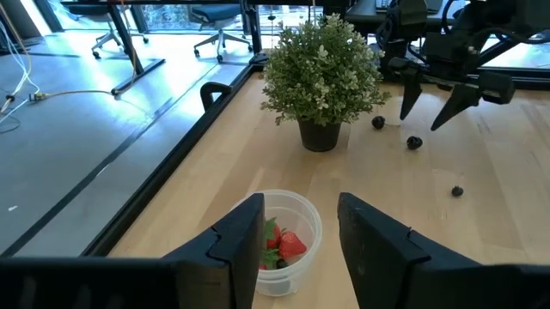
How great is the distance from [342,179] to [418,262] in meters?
0.40

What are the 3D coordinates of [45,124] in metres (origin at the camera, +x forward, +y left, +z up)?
(2.245, 1.891, 0.272)

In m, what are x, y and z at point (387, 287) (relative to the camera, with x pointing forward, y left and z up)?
(0.067, -0.027, -0.032)

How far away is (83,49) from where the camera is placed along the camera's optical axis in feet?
11.31

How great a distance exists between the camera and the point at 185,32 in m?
3.52

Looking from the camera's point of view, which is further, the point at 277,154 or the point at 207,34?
the point at 207,34

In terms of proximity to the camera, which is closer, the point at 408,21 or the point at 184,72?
the point at 408,21

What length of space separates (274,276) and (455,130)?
44.9 cm

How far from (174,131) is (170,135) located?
0.04 metres

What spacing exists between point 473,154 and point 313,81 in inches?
12.60

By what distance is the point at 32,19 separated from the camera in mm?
3524

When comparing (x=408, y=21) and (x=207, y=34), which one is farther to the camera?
(x=207, y=34)

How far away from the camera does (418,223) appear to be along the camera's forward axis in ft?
1.24

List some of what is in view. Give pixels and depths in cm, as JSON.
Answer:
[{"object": "bushy potted plant", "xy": [322, 63], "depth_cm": 37.7}, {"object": "tupperware", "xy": [289, 242], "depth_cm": 33.3}]

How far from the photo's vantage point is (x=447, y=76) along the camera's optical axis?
1.452ft

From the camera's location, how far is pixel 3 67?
3.18 metres

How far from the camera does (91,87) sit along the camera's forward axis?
267.1 centimetres

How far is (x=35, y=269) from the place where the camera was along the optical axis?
35 mm
